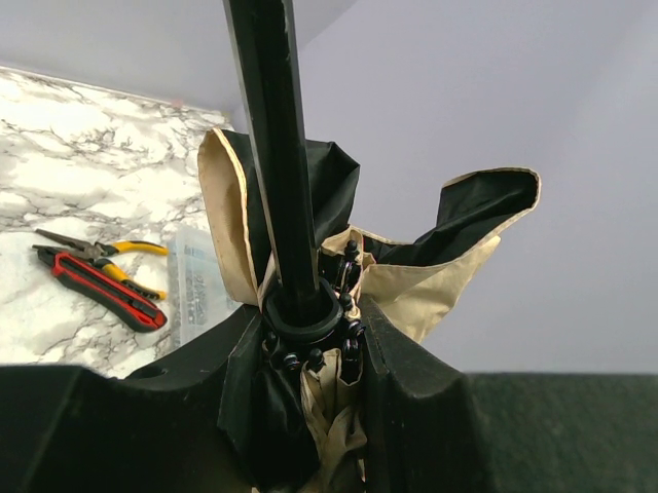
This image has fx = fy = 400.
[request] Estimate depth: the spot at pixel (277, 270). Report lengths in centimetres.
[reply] 10.0 centimetres
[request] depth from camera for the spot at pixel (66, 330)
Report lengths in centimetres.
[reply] 42.7 centimetres
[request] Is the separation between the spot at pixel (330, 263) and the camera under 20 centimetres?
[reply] yes
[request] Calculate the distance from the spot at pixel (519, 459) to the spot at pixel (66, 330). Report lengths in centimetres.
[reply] 50.1 centimetres
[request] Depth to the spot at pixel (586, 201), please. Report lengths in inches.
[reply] 25.1 inches
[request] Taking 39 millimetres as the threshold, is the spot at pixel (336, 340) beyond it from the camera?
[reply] yes
